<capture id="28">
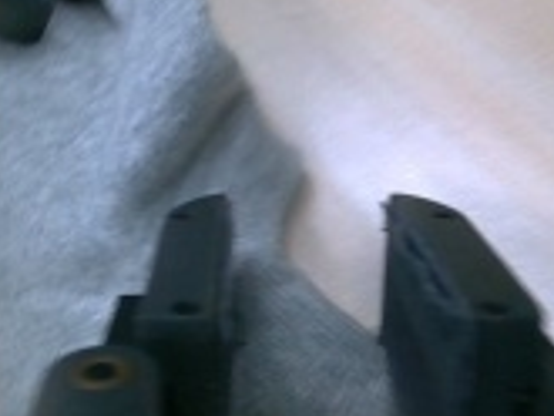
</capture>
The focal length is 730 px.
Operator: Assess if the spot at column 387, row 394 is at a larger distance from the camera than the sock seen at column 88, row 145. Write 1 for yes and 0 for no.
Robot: 0
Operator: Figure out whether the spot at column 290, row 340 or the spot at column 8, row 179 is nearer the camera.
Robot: the spot at column 290, row 340
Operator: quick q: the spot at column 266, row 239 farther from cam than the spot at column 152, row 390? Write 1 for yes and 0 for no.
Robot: 1
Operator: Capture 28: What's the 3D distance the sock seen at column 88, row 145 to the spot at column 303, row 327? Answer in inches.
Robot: 2.1 inches
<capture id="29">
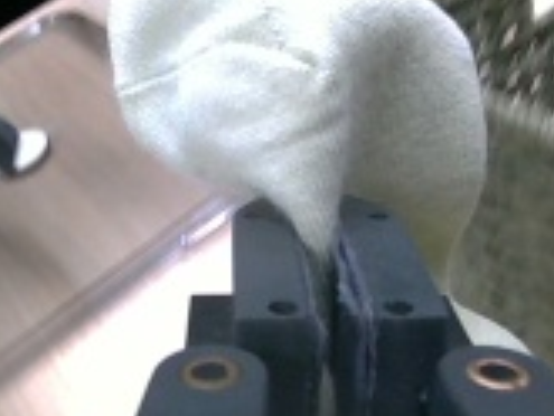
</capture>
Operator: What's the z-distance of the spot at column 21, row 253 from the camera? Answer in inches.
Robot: 14.5 inches
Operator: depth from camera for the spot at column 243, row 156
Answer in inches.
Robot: 4.0 inches
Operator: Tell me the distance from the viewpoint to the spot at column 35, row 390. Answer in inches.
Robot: 12.0 inches
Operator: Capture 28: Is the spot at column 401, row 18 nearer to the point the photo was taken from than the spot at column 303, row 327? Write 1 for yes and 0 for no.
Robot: 0
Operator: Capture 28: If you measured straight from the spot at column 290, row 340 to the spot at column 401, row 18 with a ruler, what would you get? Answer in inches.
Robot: 2.8 inches
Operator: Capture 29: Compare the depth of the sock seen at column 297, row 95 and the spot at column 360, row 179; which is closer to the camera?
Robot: the sock seen at column 297, row 95
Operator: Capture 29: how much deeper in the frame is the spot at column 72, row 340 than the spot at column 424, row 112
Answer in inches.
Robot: 8.2 inches
